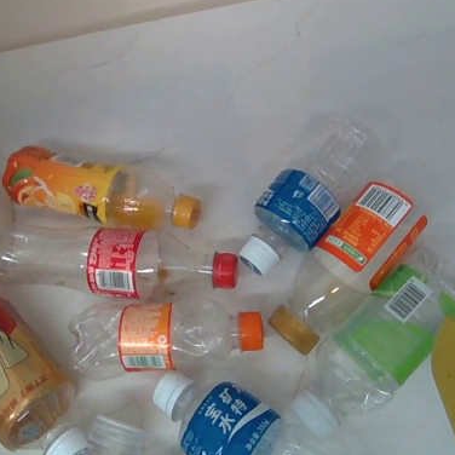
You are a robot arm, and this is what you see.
Suppose the picture is mirrored left-to-right. Is the orange-juice bottle at pixel (119, 196) then to the left or right of the white cap at pixel (257, 254)?
Answer: Right
To back off from the orange cap at pixel (251, 323), should the gripper head left or right in the camera's view?
Answer: Left
Is the gripper's horizontal pixel coordinate smaller or larger than the orange cap at pixel (251, 323)'s, when x is measured from the right edge of the camera image?
Answer: Larger
Turn this picture through a full turn: is the orange-juice bottle at pixel (119, 196) then on the left or right of it?
Answer: Left
